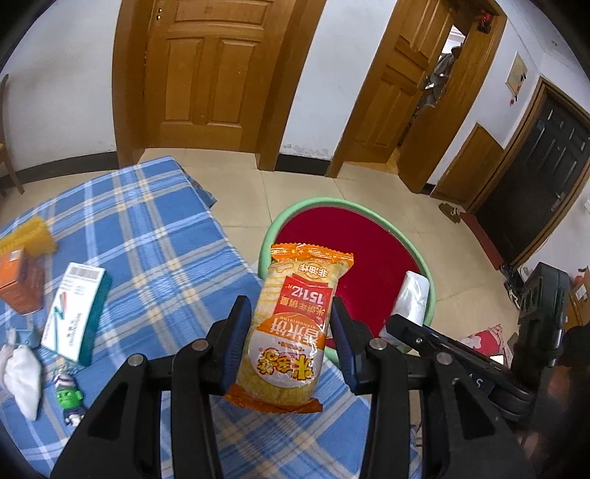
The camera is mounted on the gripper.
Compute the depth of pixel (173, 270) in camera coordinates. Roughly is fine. 0.19 m
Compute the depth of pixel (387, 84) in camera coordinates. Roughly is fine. 1.25 m
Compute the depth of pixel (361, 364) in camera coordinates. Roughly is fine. 0.07 m
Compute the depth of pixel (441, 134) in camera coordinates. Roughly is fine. 1.40 m
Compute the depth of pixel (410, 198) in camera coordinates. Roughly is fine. 1.68 m
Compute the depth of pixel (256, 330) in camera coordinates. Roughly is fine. 0.10 m
